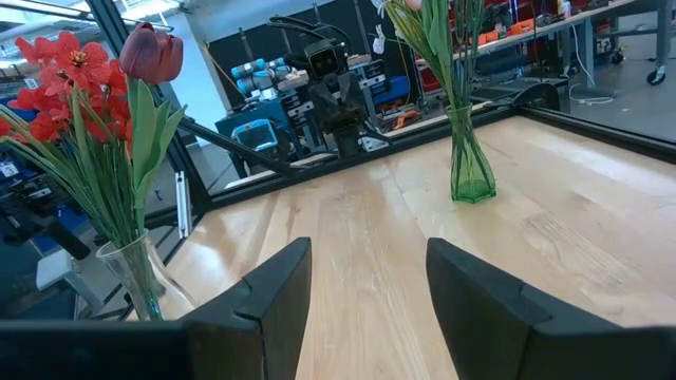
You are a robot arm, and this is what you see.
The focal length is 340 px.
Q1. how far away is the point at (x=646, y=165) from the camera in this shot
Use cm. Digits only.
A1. 41.9

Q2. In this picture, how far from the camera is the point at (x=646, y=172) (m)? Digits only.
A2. 0.406

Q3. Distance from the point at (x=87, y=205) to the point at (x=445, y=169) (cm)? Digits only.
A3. 51.0

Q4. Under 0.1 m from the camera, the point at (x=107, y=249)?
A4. No.

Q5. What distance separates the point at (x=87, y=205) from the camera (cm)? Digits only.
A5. 28.6

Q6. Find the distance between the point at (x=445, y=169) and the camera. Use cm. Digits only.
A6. 59.9

